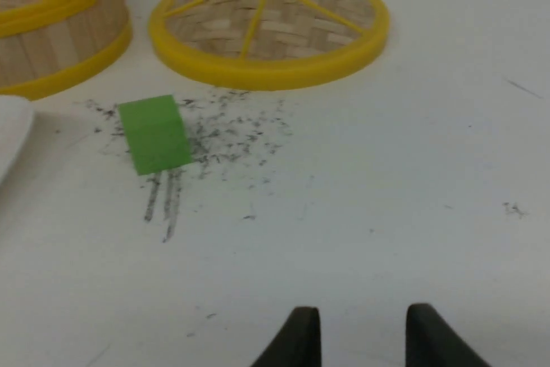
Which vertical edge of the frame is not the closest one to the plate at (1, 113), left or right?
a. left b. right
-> b. right
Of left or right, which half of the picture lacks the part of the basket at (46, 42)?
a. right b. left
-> a. right
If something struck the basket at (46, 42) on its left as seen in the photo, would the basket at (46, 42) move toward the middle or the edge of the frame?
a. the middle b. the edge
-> a. the middle
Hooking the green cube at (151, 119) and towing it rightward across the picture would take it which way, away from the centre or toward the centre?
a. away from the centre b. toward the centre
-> b. toward the centre
